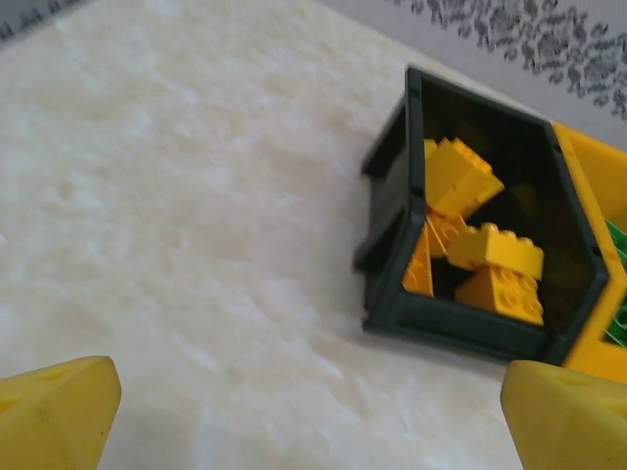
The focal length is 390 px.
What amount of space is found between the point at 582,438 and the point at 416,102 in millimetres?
215

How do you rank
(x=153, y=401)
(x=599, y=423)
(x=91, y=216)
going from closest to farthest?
(x=599, y=423), (x=153, y=401), (x=91, y=216)

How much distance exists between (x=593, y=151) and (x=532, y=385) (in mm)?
284

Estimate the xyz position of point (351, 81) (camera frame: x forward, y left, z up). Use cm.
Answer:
(38.1, -4.4, 15.5)

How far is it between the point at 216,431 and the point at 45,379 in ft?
0.394

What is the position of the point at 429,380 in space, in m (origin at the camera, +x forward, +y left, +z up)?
(0.228, -0.073, -0.085)

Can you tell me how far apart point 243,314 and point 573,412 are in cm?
16.9

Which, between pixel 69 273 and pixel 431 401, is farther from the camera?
pixel 431 401

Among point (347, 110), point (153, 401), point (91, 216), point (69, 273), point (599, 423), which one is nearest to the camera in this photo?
point (599, 423)

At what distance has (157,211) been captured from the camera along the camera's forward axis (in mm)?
236

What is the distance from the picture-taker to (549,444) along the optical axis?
0.077 m

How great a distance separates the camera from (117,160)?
0.812 feet

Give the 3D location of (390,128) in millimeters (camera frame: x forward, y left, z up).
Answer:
(270, -58, 77)

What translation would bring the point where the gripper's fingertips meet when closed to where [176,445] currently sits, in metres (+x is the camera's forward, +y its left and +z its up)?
(0.079, 0.060, -0.059)

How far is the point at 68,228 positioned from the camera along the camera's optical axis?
21.3 cm

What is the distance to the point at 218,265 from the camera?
228 mm

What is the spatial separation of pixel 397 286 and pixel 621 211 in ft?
0.838

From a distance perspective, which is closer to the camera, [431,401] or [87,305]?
[87,305]

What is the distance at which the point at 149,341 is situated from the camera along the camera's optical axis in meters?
0.194

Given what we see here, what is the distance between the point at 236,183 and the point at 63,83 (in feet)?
0.468

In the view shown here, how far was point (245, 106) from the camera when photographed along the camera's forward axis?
0.313m

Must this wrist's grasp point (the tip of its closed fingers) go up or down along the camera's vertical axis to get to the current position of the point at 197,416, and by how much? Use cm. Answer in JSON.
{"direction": "down", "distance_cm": 5.0}

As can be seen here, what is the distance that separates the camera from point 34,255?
0.655ft

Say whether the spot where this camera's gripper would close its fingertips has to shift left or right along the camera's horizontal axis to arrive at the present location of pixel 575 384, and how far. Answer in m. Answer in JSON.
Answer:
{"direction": "right", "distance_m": 0.053}

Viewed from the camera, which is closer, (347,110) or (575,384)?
(575,384)

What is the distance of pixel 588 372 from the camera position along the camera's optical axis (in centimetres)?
22.0

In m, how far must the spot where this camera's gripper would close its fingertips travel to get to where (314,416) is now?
0.119
